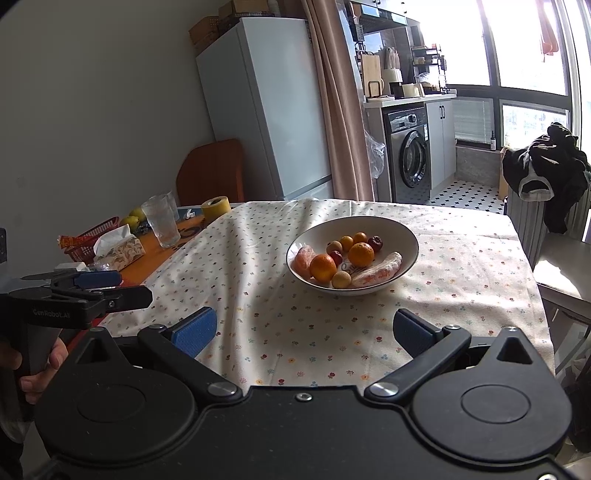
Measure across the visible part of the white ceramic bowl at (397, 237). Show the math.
True size ≈ 20.1 cm
Edge pixels: (286, 261), (418, 250)
Apparent size = sqrt((418 - 286)^2 + (261 - 250)^2) = 132 px
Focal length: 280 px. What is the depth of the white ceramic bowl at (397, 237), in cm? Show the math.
Distance from the camera = focal length * true size / apparent size = 280 * 20.1 / 132 = 42.6 cm
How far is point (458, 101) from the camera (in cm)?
222.6
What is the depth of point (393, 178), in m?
1.775
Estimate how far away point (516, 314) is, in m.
0.267
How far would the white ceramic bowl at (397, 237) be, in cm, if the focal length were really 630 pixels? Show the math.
Distance from the camera = focal length * true size / apparent size = 630 * 20.1 / 132 = 95.9 cm
